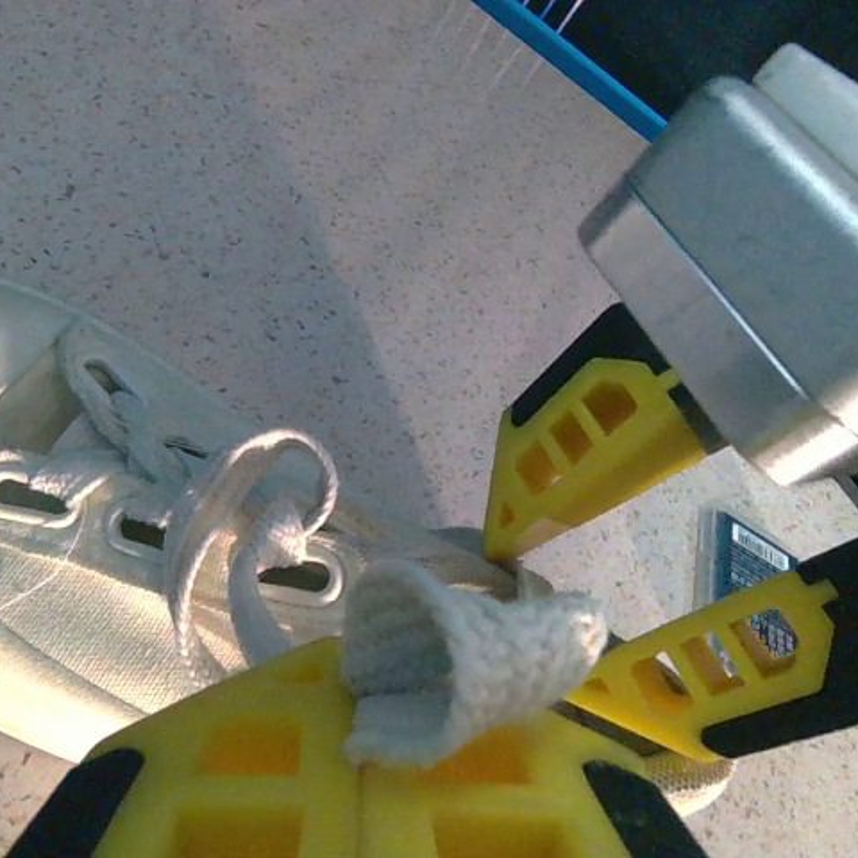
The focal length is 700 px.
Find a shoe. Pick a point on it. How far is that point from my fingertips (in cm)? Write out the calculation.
Where the fingertips would meet: pixel (361, 683), depth ≈ 9.3 cm
Shoe: pixel (20, 499), depth ≈ 15.9 cm
Forward = object depth - fingertip depth = 15.9 - 9.3 = 6.6 cm
Right of the fingertips ≈ -7.7 cm
Down from the fingertips ≈ -1.8 cm
Straight-line distance = √(forward² + right² + down²) = √(6.6² + (-7.7)² + (-1.8)²) = 10.3 cm
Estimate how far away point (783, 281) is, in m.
0.068
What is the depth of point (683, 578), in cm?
30.7
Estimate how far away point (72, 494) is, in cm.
15.5
